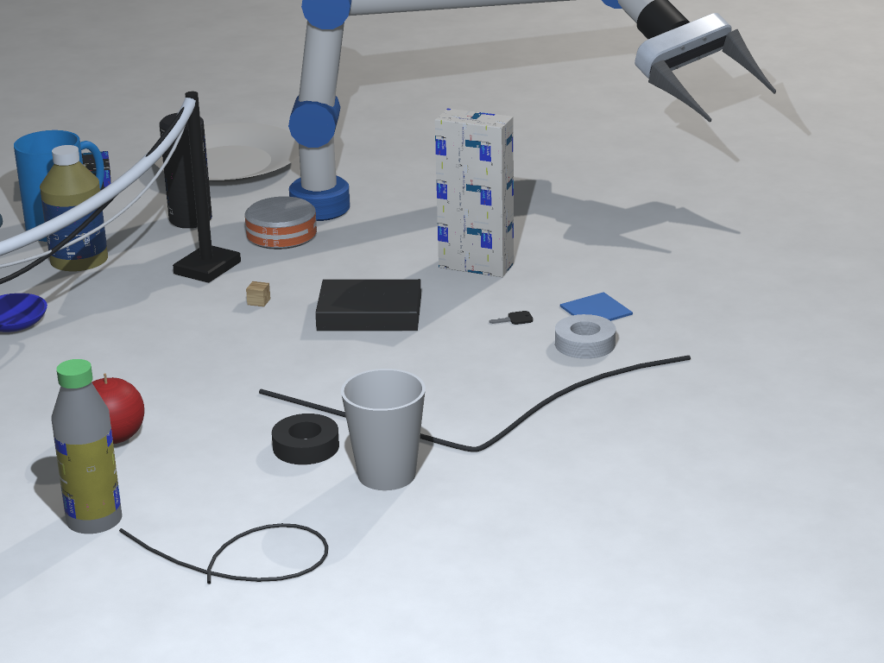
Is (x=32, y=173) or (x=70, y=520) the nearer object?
(x=70, y=520)

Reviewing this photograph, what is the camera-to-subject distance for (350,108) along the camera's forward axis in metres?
2.56

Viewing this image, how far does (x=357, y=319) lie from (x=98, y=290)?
32.2 centimetres

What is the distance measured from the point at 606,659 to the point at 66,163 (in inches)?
37.41

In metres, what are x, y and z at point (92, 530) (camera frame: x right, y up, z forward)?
(-0.315, -0.179, 1.632)

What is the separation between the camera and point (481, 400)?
5.999 ft

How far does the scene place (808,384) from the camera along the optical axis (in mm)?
1843

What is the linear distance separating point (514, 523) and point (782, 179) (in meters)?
0.85

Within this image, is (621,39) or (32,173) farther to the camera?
(621,39)

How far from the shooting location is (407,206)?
225.8 centimetres

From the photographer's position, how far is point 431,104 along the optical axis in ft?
8.44

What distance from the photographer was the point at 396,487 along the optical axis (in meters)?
1.69

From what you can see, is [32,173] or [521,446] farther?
[32,173]

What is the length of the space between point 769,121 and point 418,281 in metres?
0.71

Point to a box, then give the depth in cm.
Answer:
(369, 305), 197.1 cm

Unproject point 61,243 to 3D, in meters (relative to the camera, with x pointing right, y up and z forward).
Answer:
(-0.393, 0.091, 1.872)

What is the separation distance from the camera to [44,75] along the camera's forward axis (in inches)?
106.92

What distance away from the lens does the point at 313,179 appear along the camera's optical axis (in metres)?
2.21
